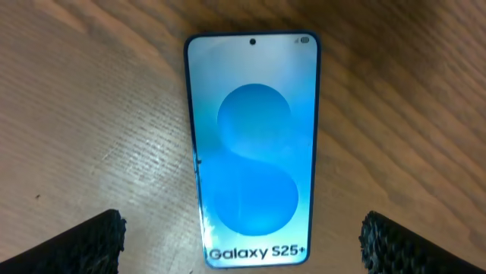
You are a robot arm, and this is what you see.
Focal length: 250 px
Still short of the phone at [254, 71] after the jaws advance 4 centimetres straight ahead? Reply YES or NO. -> YES
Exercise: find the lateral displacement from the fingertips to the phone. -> 0.6 centimetres to the right
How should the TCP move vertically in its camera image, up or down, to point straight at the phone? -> Up
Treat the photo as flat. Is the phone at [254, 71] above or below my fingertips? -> Above
